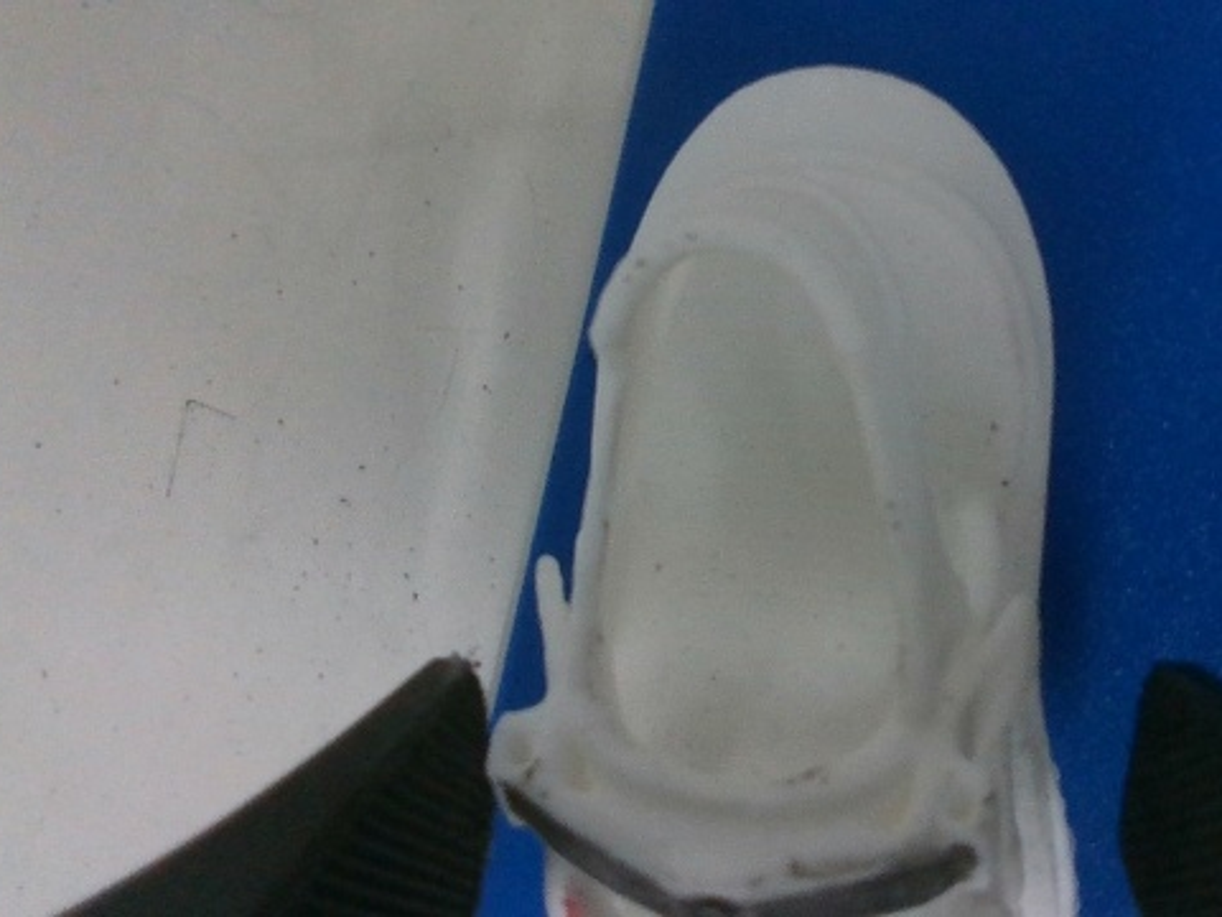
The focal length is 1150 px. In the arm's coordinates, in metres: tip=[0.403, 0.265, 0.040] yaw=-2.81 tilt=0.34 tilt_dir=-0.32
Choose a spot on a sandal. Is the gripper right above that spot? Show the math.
Sandal: pixel (800, 510)
Spot straight below the gripper: (824, 718)
Gap right in the image ≈ -0.005 m
Gap up in the image ≈ 0.023 m
Image right, in the arm's axes = (cos(yaw), sin(yaw)) = (cos(-2.81), sin(-2.81)) = (-0.946, -0.326)
Image up, in the arm's axes = (-sin(yaw), cos(yaw)) = (0.326, -0.946)
Move = gap right × image right + gap up × image up = -0.005 × (-0.946, -0.326) + 0.023 × (0.326, -0.946) = (0.012, -0.020) m
Goal = tip + move = (0.403, 0.265) + (0.012, -0.020) = (0.415, 0.245) m
Distance to move = √(0.012² + (-0.020)²) = 0.023 m
Lined up (within 0.02 m)? 0.023 ≥ 0.02, so no
